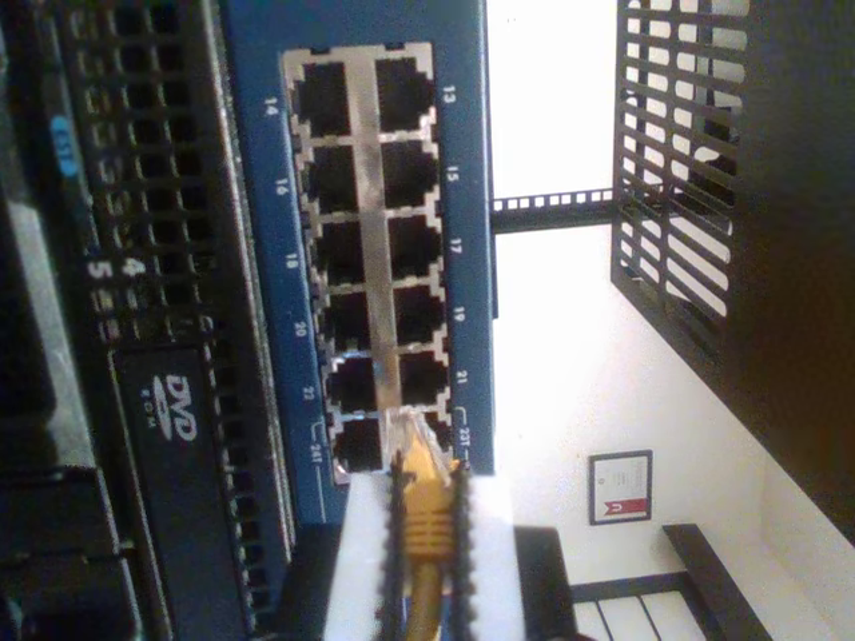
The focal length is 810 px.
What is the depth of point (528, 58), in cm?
240.9
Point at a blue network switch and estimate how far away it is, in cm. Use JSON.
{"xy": [361, 94], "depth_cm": 14.4}
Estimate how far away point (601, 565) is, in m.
3.305
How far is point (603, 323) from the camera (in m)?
2.904
